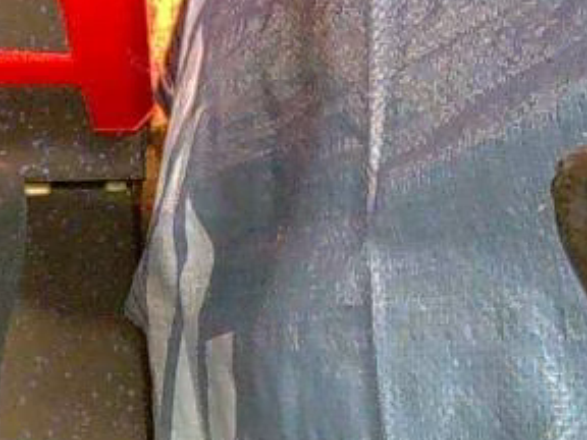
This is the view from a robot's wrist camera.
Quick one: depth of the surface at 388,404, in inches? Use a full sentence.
The z-distance from the camera to the surface at 388,404 is 10.8 inches.
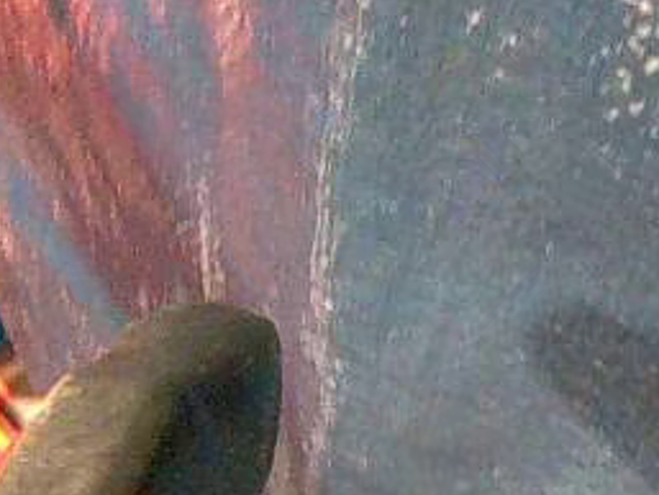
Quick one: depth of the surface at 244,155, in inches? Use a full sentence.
The z-distance from the camera to the surface at 244,155 is 7.4 inches.
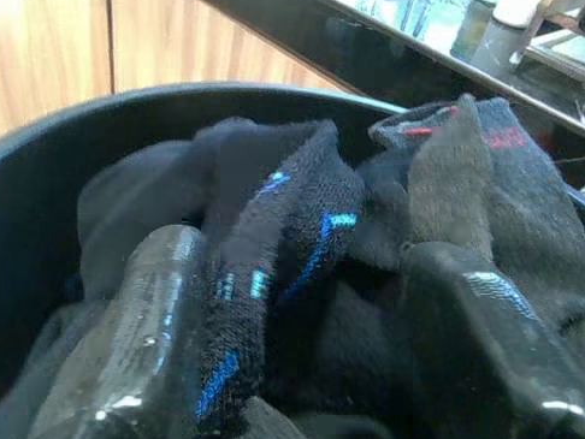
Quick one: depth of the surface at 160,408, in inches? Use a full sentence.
The z-distance from the camera to the surface at 160,408 is 2.3 inches.
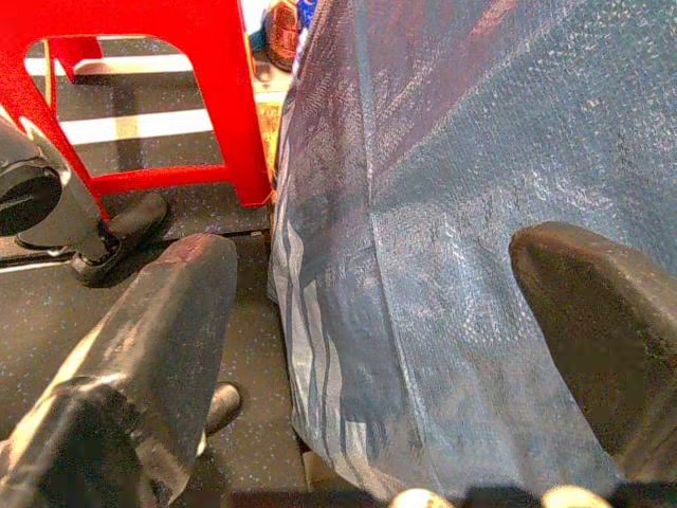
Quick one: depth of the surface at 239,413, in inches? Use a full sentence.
The z-distance from the camera to the surface at 239,413 is 28.5 inches.
